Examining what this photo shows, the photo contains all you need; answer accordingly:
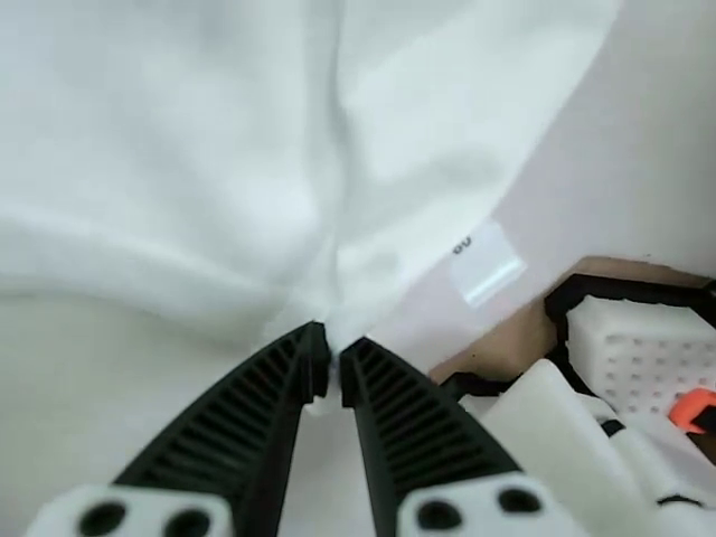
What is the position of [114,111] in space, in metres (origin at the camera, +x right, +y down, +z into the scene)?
(-0.056, -0.036, 0.116)

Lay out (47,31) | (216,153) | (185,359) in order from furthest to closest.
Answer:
1. (185,359)
2. (216,153)
3. (47,31)

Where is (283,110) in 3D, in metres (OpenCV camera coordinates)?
(-0.018, -0.039, 0.123)

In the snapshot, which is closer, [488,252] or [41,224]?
[41,224]

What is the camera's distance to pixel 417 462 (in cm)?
8.8

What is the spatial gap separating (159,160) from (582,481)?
0.453 feet

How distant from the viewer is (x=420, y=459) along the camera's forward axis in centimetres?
8.8

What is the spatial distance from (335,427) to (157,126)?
120 millimetres

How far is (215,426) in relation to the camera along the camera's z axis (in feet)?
0.306

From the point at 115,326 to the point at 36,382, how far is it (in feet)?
0.100

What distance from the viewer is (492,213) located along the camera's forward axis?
0.495 feet

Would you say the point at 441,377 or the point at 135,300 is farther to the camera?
the point at 441,377

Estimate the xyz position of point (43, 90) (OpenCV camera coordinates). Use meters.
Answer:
(-0.069, -0.039, 0.111)

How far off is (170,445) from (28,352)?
82mm

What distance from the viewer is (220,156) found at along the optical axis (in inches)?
4.98

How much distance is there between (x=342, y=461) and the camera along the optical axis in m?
0.197

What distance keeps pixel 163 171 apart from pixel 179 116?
0.57 inches

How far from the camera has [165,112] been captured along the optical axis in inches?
4.66

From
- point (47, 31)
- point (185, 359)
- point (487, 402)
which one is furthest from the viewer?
point (487, 402)

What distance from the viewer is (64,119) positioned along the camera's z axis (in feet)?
0.377

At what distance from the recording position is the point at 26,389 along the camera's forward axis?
149 mm

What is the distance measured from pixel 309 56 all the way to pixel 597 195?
9.7cm

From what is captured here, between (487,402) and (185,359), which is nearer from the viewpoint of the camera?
(185,359)
